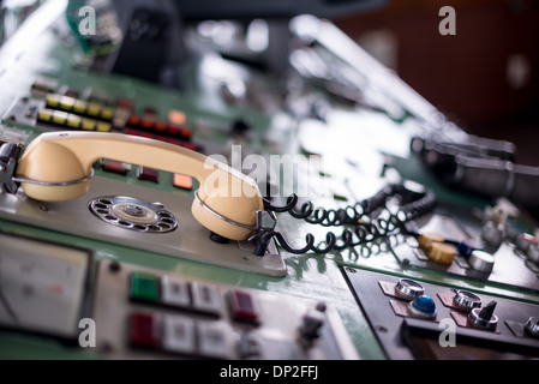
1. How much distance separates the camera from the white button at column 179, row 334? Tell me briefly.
It's 23.4 inches away.
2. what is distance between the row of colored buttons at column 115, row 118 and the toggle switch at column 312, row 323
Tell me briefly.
It's about 18.4 inches.
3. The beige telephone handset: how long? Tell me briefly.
7.9 inches, roughly.
